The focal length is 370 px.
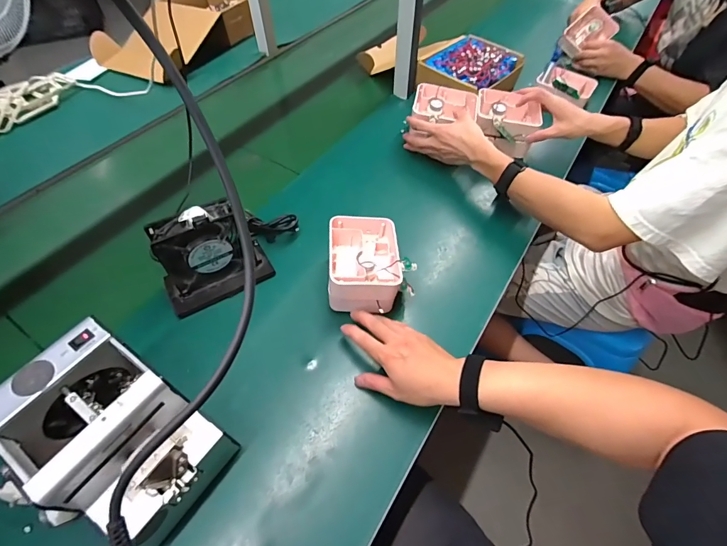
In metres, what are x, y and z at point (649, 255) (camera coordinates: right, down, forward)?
(0.508, -0.031, 0.666)

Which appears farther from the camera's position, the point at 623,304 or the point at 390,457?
the point at 623,304

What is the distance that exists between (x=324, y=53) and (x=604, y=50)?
0.75m

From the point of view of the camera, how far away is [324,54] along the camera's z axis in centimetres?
109.3

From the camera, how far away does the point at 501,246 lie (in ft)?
2.15

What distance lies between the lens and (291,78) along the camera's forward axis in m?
1.11

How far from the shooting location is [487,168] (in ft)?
2.16

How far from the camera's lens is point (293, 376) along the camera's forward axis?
0.52m

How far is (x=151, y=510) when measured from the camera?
35.7 centimetres

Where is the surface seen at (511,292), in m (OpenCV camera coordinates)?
(0.337, 0.043, 0.855)

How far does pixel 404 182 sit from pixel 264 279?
34.1 cm

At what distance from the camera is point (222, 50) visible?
103.6 centimetres

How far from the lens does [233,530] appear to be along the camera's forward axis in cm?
42.3

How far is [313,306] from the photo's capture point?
566 millimetres

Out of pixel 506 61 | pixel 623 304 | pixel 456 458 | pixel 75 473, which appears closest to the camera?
pixel 75 473

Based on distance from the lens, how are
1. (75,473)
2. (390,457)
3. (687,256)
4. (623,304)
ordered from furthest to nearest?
1. (623,304)
2. (687,256)
3. (390,457)
4. (75,473)

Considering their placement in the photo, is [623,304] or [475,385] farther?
[623,304]

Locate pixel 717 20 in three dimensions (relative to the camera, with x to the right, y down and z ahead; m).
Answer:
(0.838, -0.598, 0.878)

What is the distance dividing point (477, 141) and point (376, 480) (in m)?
0.56

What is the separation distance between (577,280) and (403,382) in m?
0.54

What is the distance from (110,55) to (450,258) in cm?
105.8

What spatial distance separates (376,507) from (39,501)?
12.79 inches

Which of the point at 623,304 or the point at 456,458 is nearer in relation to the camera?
the point at 623,304
